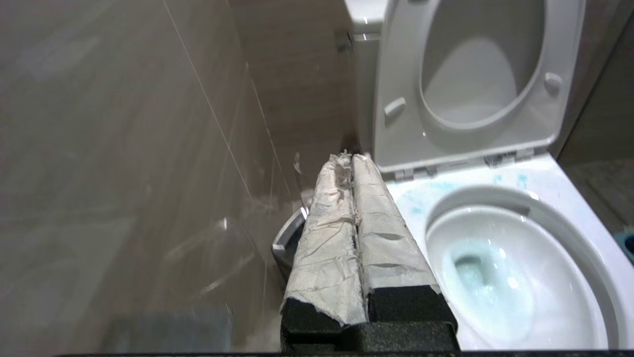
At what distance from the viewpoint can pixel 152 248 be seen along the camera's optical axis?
0.350m

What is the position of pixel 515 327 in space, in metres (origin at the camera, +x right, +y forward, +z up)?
(0.386, 0.622, -0.282)

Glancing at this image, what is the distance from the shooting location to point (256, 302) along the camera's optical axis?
71.2 cm

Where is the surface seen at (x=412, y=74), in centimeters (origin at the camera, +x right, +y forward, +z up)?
(16.6, 56.5, 19.3)

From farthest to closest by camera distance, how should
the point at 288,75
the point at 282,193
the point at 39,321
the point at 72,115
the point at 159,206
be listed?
the point at 282,193, the point at 288,75, the point at 159,206, the point at 72,115, the point at 39,321

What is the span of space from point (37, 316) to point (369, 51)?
58.6 centimetres

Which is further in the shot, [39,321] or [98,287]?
[98,287]

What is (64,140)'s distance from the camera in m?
0.251

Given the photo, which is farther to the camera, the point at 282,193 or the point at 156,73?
the point at 282,193

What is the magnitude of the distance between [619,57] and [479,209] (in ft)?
2.073

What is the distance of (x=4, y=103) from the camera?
208mm

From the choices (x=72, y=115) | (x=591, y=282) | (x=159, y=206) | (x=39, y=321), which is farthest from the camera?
(x=591, y=282)

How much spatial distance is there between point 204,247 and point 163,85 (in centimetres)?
23.8

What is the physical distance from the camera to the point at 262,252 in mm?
813

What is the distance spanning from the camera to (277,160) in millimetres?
1154

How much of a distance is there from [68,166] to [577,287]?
77.4 centimetres

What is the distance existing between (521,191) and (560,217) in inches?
3.22

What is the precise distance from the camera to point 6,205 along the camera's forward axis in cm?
20.1

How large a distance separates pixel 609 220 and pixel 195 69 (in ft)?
3.860

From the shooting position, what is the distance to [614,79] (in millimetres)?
908

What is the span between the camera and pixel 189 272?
43.1cm

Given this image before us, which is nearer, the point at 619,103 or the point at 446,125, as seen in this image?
the point at 446,125

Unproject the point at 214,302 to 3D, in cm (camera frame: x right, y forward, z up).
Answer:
(-16.3, 49.8, -18.6)
